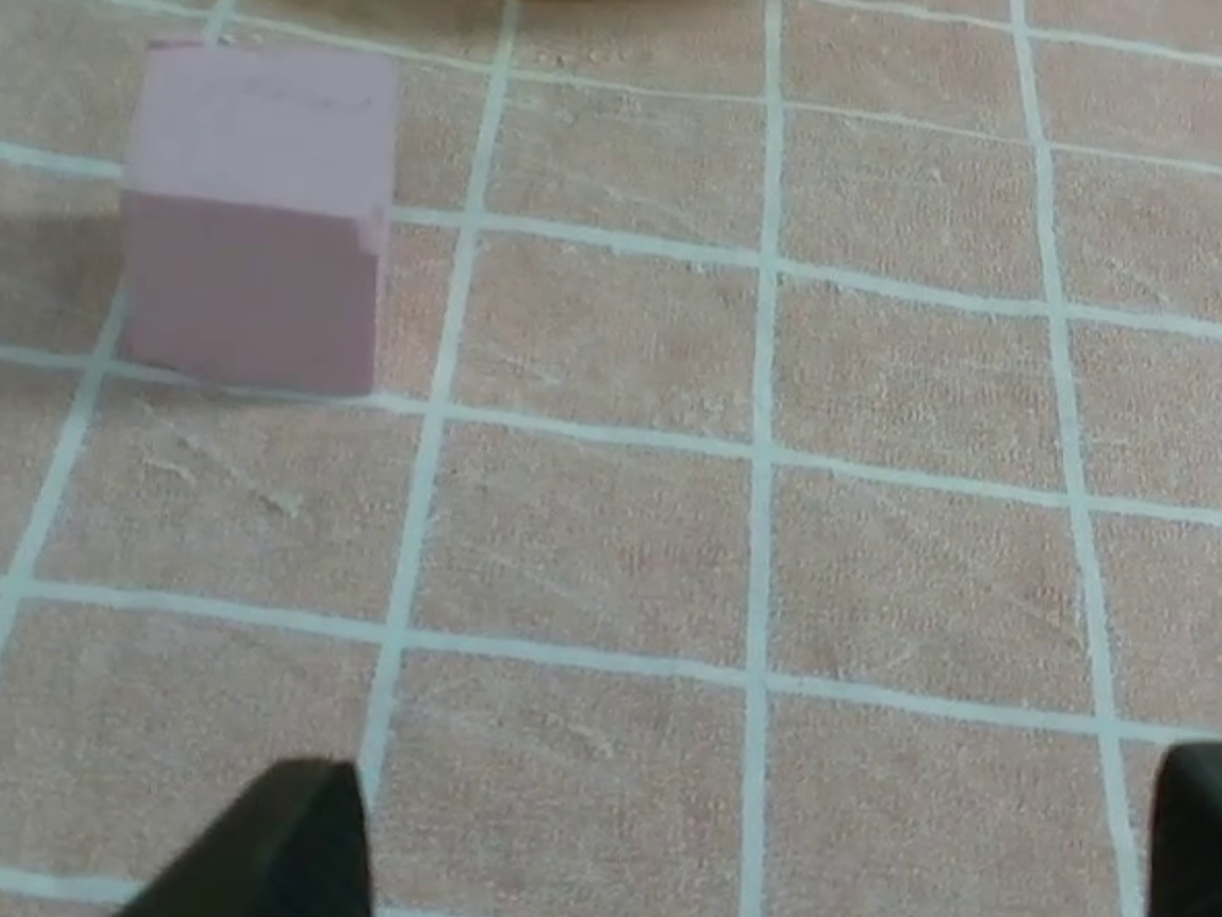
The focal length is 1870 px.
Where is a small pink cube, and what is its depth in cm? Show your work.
Location: (259, 147)
Edges: (241, 385), (269, 48)
Size in pixels = √((269 − 241)² + (385 − 48)²) = 338 px
Actual size ≈ 4.8 cm
Depth = focal length × actual size / size in pixels = 1870 × 4.8 / 338 = 26.6 cm
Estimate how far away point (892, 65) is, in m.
0.344
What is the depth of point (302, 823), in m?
0.103
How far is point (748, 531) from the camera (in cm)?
26.6
